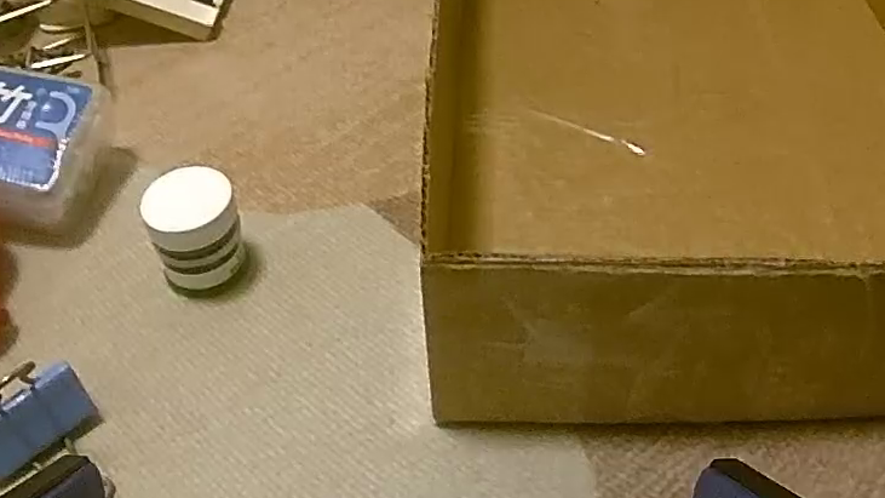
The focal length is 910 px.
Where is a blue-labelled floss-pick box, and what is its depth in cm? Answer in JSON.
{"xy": [3, 129], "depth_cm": 31.2}
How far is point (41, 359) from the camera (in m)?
0.28
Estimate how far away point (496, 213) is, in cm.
31.2
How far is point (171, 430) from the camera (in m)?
0.26
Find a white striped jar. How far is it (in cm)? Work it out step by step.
Position in the image: (196, 232)
Endpoints: (175, 168), (216, 291)
Apparent span = √((216 − 175)² + (291 − 168)²) = 130 px
Real span ≈ 4.3 cm
Distance = focal length × real span / apparent span = 910 × 4.3 / 130 = 30.1 cm
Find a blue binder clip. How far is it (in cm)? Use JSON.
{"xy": [33, 419], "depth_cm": 24.8}
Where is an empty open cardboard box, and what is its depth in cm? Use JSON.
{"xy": [741, 90], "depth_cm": 35.6}
